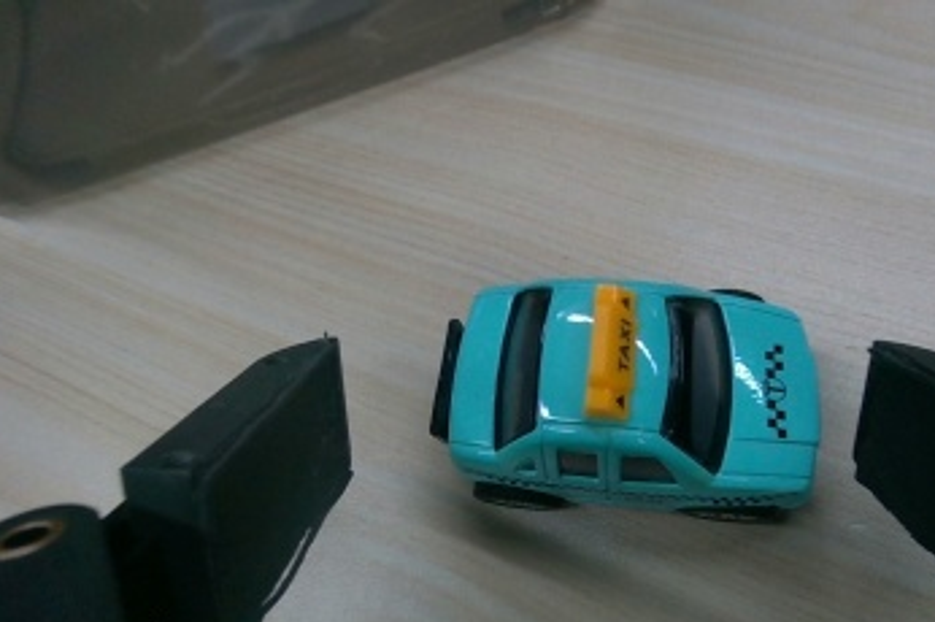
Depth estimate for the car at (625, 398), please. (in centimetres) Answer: 8.3
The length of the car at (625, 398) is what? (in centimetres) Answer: 6.4
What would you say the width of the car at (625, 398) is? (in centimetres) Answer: 3.6
